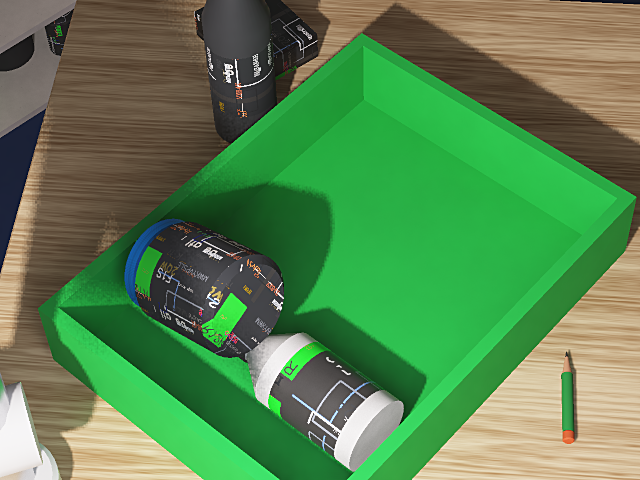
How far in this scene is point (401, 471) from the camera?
117.9cm

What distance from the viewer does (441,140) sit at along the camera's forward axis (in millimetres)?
1406

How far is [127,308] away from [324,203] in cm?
20.2

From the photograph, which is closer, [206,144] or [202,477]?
[202,477]

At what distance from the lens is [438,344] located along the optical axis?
128.3cm

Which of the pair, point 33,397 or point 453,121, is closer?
point 33,397

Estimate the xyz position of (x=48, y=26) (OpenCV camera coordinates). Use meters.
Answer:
(-0.451, -0.355, 2.555)

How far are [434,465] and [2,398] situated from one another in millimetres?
346

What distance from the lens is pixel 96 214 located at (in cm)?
138.2

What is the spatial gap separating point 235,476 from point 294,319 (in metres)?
0.188

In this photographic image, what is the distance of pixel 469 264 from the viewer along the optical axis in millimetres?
1332

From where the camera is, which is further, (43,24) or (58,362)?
(43,24)

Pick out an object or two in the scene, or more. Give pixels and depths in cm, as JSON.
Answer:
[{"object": "bottle", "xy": [323, 396], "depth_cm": 118.1}]

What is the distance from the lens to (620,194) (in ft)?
4.206

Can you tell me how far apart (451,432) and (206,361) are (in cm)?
21.3

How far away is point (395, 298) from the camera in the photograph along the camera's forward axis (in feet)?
4.306

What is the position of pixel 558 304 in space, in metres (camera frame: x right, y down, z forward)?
(0.197, 0.053, 1.268)

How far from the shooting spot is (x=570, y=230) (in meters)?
1.351
